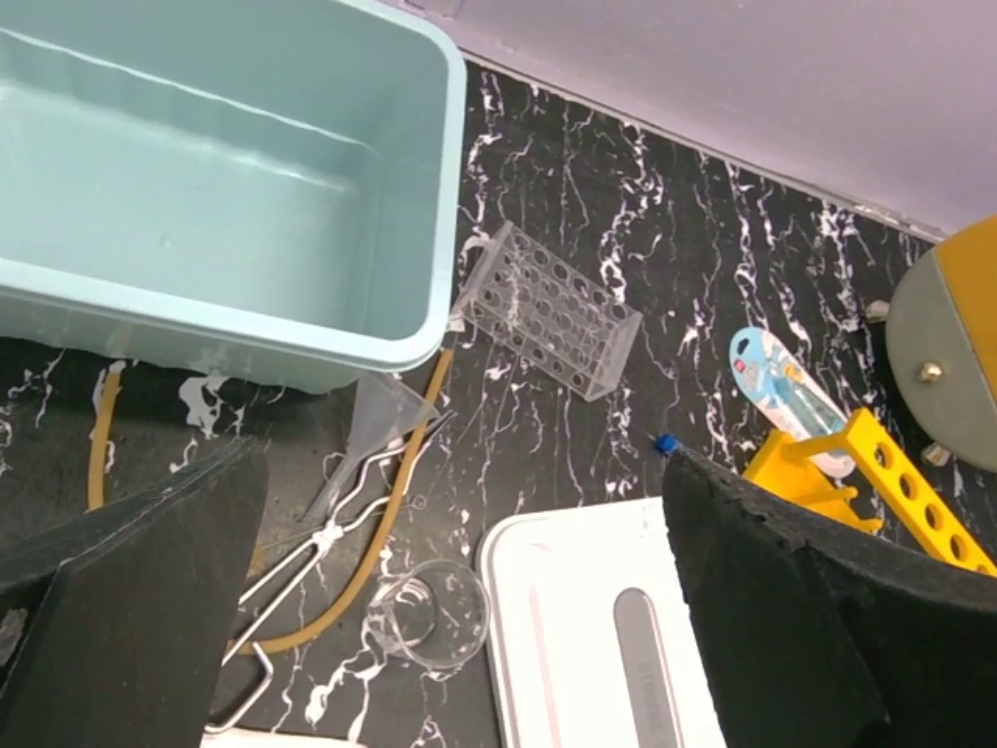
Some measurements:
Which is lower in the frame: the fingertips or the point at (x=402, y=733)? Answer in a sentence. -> The point at (x=402, y=733) is lower in the frame.
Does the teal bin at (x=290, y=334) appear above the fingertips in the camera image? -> Yes.
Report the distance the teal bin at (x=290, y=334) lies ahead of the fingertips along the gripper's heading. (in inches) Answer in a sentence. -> In the pointing direction, the distance still to close between the jaws and the teal bin at (x=290, y=334) is 4.9 in.
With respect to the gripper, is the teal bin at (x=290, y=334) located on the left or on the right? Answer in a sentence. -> With the gripper as reference, the teal bin at (x=290, y=334) sits to the left.
